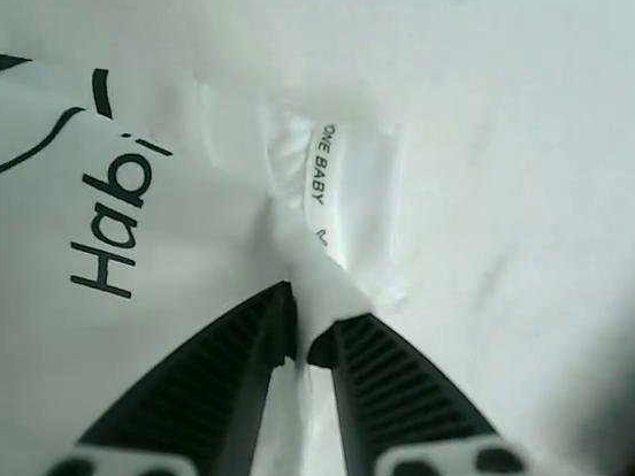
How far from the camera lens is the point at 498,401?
0.201m

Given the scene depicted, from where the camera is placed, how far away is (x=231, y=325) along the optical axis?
0.348 ft

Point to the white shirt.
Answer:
(125, 337)

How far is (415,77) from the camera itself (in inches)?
6.47

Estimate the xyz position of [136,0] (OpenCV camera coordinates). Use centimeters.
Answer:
(-5.6, -7.4, 16.2)

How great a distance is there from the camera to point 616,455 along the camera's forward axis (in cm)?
20.6

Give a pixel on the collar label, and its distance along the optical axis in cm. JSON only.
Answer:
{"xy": [331, 192], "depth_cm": 16.9}

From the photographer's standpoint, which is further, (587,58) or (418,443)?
(587,58)

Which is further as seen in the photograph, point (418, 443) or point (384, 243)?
point (384, 243)

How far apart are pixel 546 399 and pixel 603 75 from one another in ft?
0.395

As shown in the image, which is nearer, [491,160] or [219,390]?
[219,390]

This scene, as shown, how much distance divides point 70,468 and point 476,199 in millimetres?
145

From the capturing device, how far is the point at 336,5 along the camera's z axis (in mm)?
159

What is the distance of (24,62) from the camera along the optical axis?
6.58 inches

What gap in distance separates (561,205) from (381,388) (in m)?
0.120

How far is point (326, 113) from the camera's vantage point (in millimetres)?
169

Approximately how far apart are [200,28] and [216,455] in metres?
0.134

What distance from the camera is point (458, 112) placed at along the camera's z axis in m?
0.167

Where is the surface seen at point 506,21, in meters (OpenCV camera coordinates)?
(0.058, -0.066, 0.157)
